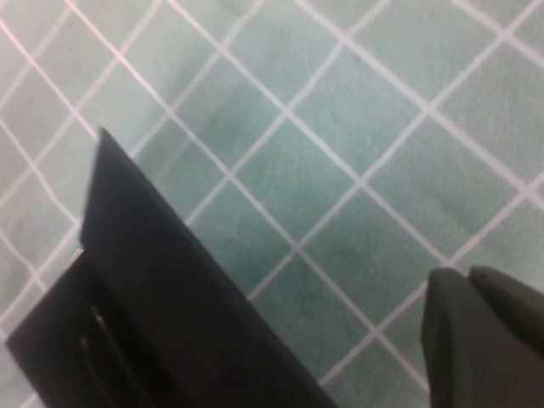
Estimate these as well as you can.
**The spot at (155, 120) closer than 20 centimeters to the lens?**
No.

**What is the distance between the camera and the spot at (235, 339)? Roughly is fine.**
19 centimeters.

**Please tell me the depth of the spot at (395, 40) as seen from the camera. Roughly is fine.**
25 centimeters.

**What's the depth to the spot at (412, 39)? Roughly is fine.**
25 centimeters.

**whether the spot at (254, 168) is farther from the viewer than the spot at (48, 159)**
No.

